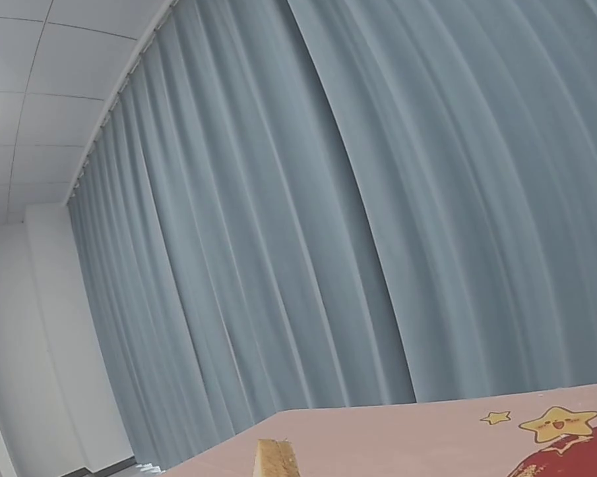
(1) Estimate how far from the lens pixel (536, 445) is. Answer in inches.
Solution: About 9.4 in.
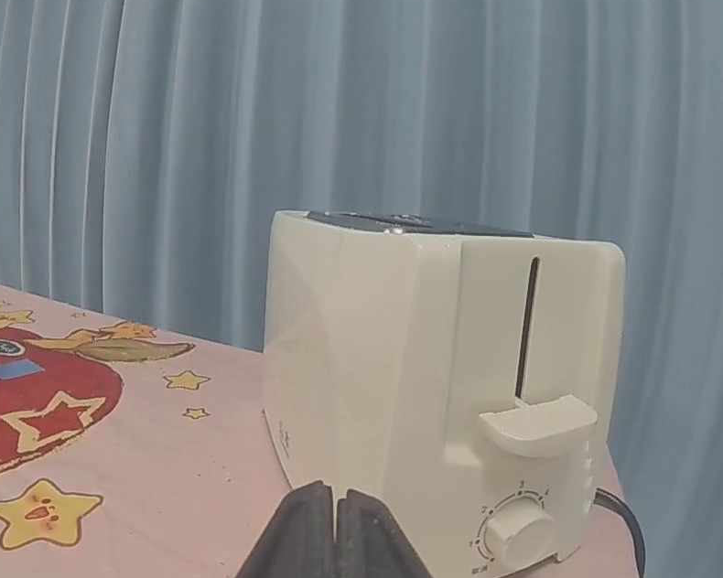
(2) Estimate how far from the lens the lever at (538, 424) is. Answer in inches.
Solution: About 6.6 in.
